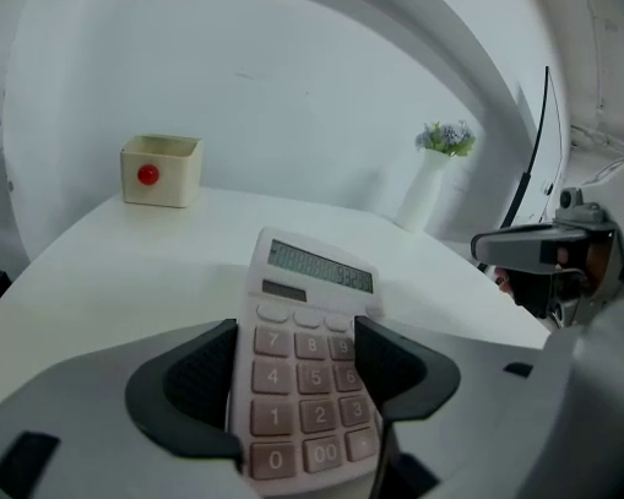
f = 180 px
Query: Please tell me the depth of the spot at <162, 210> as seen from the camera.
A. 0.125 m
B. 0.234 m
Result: B
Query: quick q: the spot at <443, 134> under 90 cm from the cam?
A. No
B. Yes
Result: B
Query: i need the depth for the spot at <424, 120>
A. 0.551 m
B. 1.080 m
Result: A
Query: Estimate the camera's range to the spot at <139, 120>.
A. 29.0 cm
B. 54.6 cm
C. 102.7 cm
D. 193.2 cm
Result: A
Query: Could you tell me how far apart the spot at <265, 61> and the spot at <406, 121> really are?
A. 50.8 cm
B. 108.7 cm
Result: A
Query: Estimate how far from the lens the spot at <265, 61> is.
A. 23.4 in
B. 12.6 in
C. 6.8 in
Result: B
